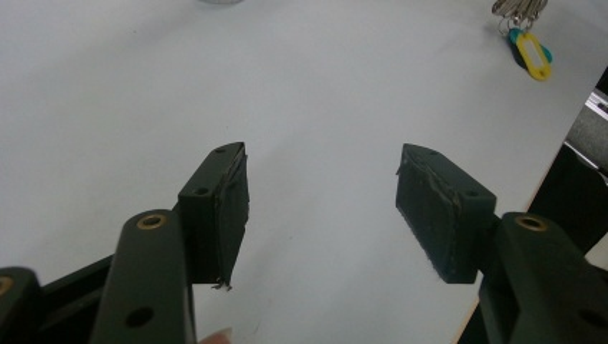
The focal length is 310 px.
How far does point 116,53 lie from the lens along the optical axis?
19.8 cm

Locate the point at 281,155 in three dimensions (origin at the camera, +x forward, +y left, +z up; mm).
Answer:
(193, 14, 10)

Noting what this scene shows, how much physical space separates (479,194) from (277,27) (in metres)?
0.209

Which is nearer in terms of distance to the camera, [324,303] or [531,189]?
[324,303]

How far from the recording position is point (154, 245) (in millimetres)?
67

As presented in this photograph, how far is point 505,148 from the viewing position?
0.238m

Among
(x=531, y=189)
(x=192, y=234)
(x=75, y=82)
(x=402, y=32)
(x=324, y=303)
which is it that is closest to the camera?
(x=192, y=234)

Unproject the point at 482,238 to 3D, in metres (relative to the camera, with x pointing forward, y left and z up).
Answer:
(0.078, -0.045, -0.017)

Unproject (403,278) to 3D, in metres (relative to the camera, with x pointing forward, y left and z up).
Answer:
(0.177, -0.057, -0.061)

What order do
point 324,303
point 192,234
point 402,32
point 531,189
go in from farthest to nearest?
1. point 402,32
2. point 531,189
3. point 324,303
4. point 192,234

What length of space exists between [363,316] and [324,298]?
0.023 metres

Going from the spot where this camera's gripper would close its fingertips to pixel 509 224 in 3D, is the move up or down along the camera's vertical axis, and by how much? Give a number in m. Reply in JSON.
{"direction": "down", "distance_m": 0.017}

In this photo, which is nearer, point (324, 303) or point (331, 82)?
point (324, 303)

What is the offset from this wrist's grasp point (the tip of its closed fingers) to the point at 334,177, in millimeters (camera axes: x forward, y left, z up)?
(87, -14, -8)

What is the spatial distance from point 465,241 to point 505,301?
0.054ft

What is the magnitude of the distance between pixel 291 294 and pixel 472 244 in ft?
0.347

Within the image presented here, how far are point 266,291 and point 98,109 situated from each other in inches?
5.56

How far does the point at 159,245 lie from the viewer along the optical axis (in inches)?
2.64

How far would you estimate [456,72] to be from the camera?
0.263 m

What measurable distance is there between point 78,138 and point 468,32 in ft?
1.066

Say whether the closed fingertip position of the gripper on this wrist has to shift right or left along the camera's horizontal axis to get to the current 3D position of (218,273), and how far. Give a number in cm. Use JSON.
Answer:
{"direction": "left", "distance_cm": 2.7}

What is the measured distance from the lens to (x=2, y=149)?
0.159 metres

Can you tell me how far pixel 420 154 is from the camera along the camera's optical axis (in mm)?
102

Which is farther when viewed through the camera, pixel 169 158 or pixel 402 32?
pixel 402 32

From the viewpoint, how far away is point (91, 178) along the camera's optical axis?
0.163m

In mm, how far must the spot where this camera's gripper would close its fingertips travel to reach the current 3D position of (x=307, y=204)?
80

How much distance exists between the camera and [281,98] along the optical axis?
0.694ft
